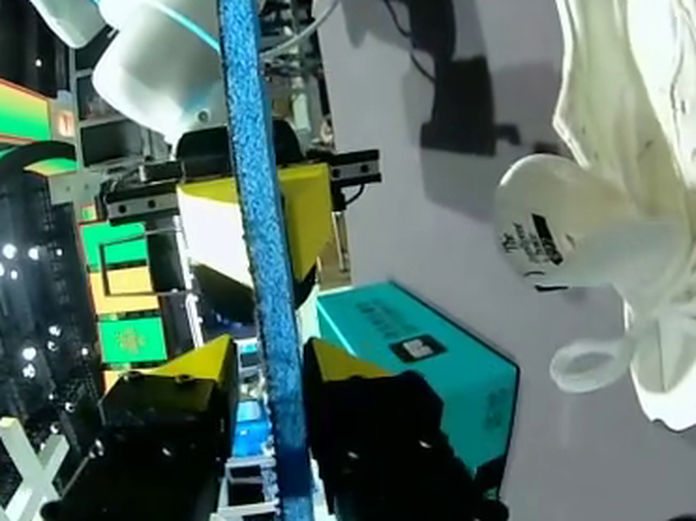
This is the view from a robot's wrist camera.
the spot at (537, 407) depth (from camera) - 0.35 metres.
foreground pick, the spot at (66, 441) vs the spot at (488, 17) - The spot at (488, 17).
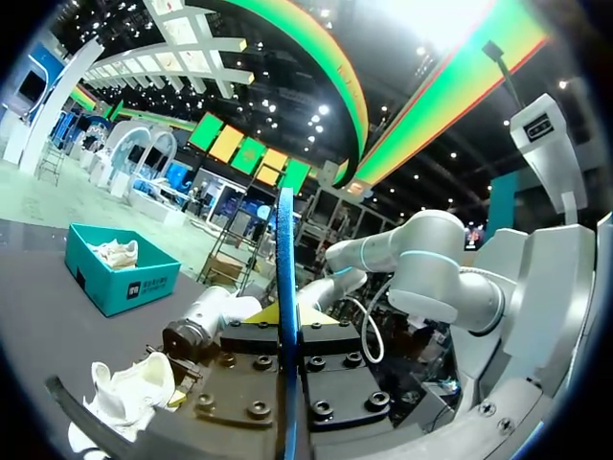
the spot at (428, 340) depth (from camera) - 2.62 metres.
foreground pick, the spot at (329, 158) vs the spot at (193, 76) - The spot at (193, 76).
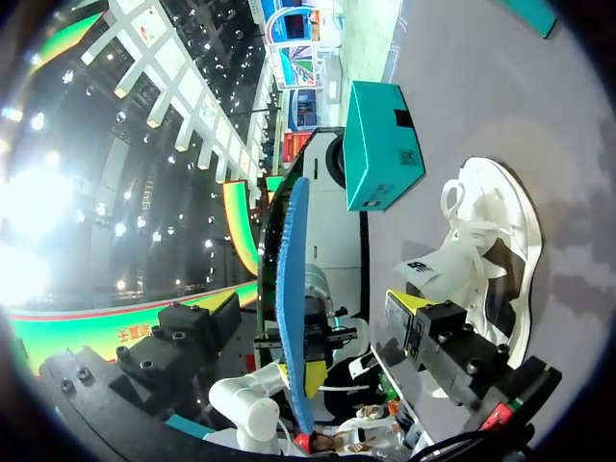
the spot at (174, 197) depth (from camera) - 5.01 metres.
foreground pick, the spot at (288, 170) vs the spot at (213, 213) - The spot at (288, 170).
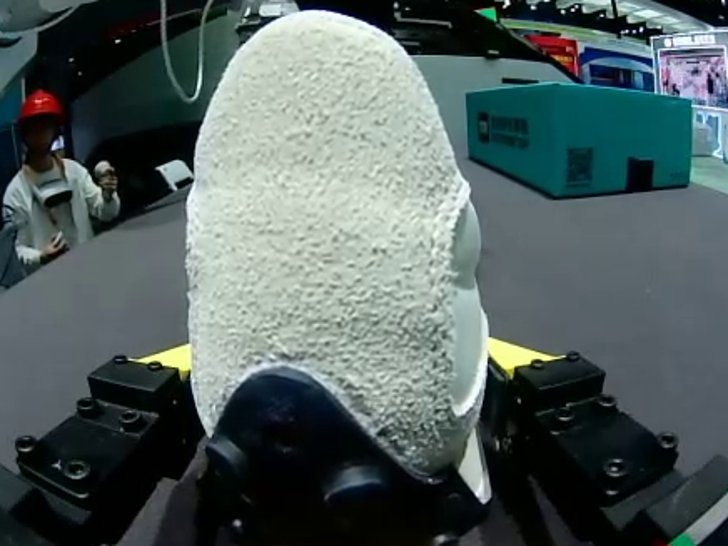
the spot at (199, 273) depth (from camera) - 0.06 metres.
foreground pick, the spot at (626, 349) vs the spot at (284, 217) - The spot at (284, 217).
